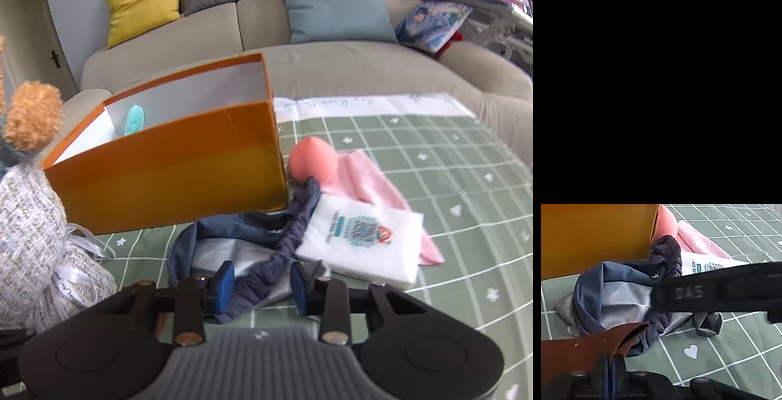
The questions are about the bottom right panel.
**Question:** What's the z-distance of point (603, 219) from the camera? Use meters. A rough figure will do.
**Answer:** 0.25 meters

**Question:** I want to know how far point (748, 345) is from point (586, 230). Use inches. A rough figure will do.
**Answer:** 8 inches

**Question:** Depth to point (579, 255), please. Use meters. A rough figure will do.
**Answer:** 0.26 meters

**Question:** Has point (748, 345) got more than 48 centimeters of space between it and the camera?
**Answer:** No

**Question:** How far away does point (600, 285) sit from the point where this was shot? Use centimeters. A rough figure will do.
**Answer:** 23 centimeters

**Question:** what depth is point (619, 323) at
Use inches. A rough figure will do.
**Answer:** 9 inches

